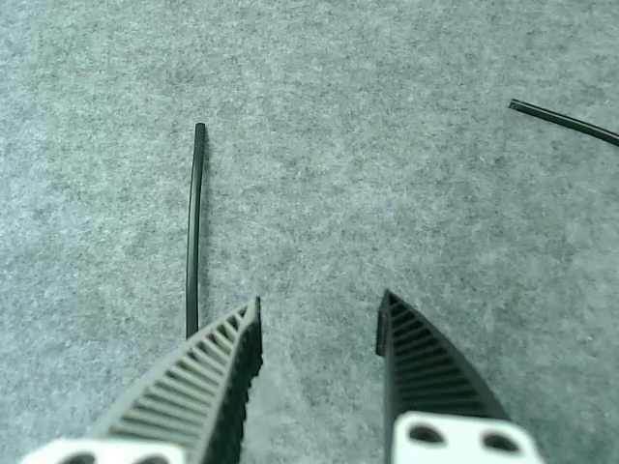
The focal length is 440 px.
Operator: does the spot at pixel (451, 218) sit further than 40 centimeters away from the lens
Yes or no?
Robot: no
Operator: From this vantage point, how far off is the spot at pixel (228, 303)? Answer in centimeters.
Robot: Roughly 20.6 centimeters.
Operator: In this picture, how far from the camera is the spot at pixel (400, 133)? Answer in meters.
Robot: The depth is 0.232 meters.
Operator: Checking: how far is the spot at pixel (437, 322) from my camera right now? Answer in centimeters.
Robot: About 19.7 centimeters from the camera.
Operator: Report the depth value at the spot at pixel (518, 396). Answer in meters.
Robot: That's 0.185 meters.
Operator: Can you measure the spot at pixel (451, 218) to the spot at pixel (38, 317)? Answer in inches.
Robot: Somewhere around 8.1 inches.
